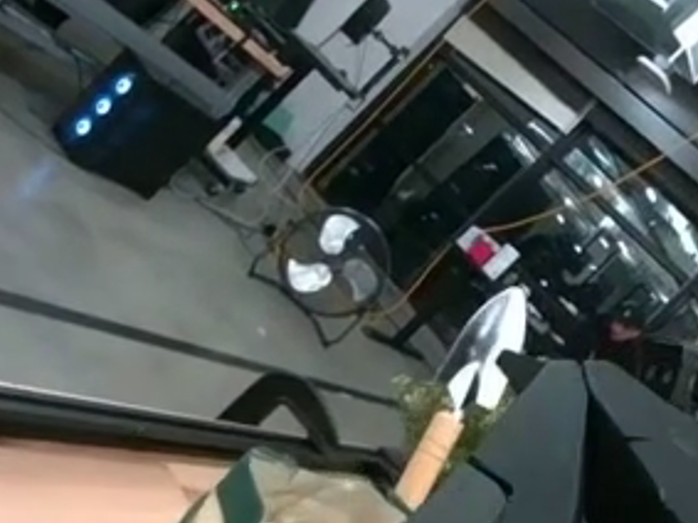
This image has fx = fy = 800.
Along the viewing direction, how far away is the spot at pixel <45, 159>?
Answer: 135.0 in
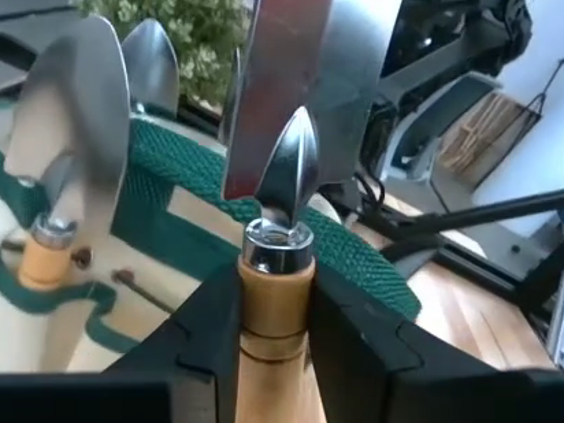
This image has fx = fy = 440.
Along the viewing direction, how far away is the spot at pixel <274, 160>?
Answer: 3.7 in
